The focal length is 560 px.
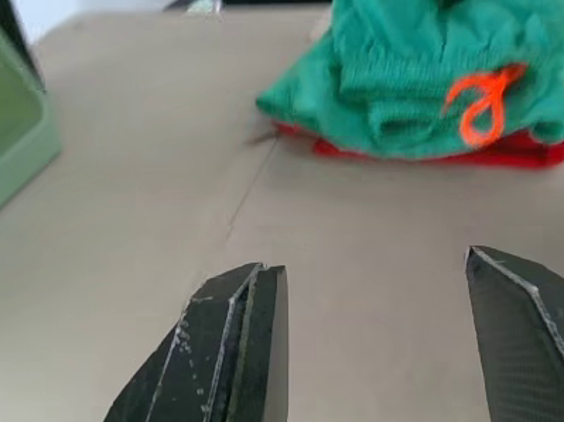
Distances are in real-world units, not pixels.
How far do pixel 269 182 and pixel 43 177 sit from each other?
8.29 inches

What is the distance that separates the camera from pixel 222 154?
471 millimetres

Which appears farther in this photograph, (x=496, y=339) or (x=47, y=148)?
(x=47, y=148)

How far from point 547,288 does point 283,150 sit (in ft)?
1.286

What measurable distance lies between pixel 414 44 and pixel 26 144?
317 mm

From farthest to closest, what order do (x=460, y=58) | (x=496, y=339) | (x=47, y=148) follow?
(x=47, y=148) → (x=460, y=58) → (x=496, y=339)

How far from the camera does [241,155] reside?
0.463 meters

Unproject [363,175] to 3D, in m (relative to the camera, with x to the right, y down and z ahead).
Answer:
(0.059, -0.025, 0.404)

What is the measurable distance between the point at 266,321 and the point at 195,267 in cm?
29.9

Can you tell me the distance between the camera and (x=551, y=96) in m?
0.350

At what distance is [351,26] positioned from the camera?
15.69 inches

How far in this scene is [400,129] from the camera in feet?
1.254

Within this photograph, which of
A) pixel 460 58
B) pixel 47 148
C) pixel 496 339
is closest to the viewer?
pixel 496 339

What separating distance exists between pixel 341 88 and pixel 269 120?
0.390 ft

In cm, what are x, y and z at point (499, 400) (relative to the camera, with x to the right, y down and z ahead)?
(3.3, 2.8, 8.1)

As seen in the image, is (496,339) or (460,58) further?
(460,58)

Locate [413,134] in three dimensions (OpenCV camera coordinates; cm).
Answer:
(8.8, -5.1, 37.6)

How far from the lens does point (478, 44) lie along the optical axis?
0.366m

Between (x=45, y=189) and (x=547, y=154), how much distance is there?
1.288 feet

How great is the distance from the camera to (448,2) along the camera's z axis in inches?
15.16

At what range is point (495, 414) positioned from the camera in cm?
8.3

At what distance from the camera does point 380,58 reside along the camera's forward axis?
38.4 cm
